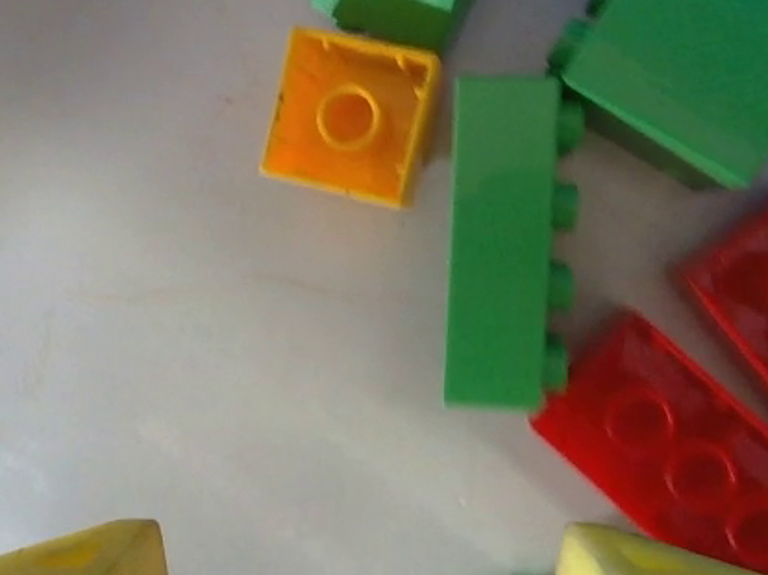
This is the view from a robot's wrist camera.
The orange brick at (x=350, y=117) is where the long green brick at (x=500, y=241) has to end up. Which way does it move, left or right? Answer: Left.
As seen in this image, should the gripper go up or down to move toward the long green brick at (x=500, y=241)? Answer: Up.
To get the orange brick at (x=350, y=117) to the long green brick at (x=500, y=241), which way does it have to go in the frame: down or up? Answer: Down.
